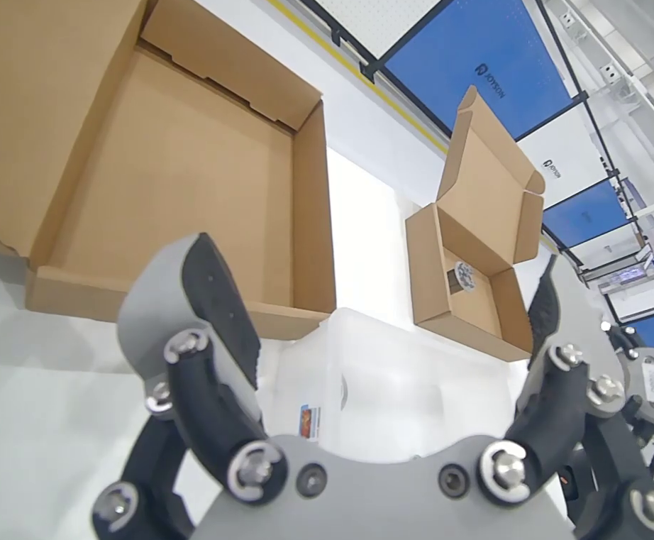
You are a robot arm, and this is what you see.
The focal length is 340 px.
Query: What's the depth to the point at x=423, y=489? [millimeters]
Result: Maybe 61 mm.
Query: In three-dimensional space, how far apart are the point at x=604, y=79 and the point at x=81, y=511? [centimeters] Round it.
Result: They're about 587 cm apart.
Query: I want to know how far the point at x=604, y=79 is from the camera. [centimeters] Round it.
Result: It's about 376 cm away.
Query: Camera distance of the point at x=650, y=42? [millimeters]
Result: About 3499 mm from the camera.
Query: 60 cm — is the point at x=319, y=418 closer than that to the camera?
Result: yes
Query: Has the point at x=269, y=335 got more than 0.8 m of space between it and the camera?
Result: no
